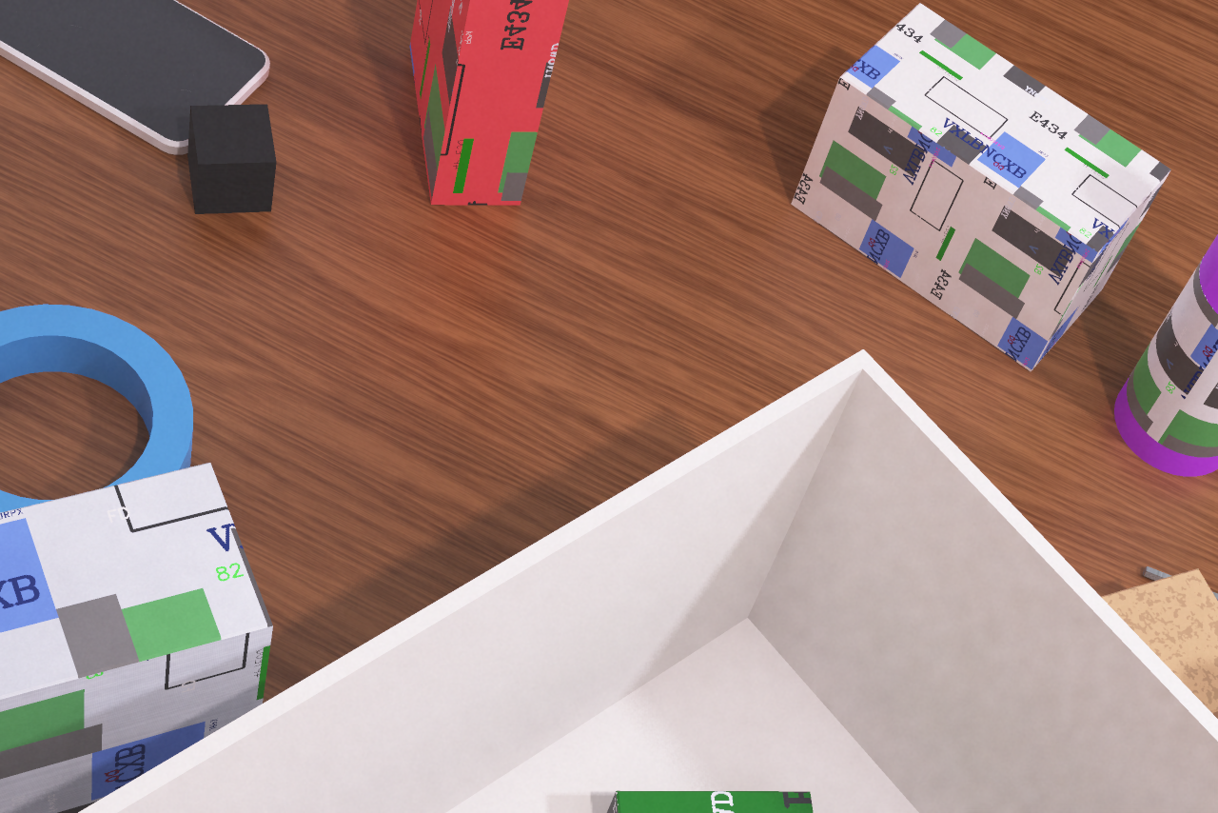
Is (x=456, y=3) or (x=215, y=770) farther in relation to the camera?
(x=456, y=3)

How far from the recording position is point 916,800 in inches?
34.47

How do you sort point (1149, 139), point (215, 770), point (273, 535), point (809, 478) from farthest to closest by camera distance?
point (1149, 139)
point (273, 535)
point (809, 478)
point (215, 770)

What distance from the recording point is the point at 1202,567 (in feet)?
3.194

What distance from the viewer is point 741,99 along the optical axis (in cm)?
108.1

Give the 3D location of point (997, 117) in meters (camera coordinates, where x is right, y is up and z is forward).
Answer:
(0.164, 0.122, 0.983)

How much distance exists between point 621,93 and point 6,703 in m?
0.492

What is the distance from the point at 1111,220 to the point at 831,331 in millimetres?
129

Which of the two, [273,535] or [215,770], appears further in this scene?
[273,535]

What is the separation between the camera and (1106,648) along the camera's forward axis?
2.443 feet

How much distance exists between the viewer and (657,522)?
2.489ft

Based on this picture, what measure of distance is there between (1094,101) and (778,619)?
0.365 meters

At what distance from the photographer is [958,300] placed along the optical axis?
3.340 feet

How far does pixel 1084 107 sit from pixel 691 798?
0.450m

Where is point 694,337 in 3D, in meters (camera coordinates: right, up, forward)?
(0.036, 0.029, 0.994)

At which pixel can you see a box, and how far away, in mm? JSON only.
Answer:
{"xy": [975, 185], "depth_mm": 970}

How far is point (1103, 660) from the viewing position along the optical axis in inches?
29.46

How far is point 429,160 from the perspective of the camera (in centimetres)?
101.0
